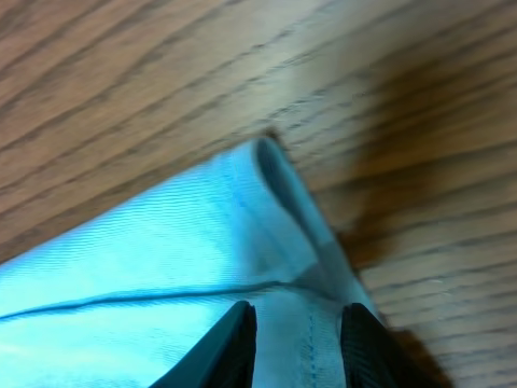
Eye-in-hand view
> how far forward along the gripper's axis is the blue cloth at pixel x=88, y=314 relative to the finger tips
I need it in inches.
I'd say 1.1 in.
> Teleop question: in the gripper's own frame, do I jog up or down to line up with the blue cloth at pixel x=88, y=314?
Move the gripper down.
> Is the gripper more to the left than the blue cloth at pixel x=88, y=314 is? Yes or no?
no
